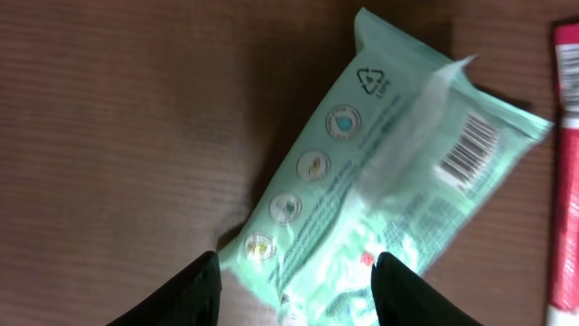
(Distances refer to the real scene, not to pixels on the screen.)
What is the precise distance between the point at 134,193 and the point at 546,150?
185 millimetres

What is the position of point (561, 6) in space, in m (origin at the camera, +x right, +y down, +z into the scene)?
(0.108, -0.062, 0.118)

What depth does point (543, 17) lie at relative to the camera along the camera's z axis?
0.392 ft

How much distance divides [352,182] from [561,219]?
0.096m

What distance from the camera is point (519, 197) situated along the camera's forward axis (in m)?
0.134

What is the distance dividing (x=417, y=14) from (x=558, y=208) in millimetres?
103

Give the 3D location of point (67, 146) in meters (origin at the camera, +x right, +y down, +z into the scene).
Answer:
(-0.101, -0.007, 0.140)

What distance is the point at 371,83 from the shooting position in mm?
113

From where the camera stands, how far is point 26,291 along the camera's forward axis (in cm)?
15.6

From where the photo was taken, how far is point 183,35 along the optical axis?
0.128m

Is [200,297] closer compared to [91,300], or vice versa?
[200,297]

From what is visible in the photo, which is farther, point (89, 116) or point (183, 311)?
point (89, 116)

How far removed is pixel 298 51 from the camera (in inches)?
5.01

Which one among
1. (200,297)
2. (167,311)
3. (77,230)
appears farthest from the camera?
(77,230)

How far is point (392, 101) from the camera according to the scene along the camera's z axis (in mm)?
113

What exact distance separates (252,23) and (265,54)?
0.53 inches

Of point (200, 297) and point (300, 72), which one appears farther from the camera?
point (300, 72)

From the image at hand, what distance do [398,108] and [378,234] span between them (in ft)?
0.162

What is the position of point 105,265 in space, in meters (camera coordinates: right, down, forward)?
(-0.091, 0.050, 0.151)

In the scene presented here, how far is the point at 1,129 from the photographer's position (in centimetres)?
14.0

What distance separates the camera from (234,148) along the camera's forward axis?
0.137 metres

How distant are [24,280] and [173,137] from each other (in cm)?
10.9

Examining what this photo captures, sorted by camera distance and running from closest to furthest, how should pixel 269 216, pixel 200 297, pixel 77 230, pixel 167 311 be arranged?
1. pixel 167 311
2. pixel 200 297
3. pixel 269 216
4. pixel 77 230
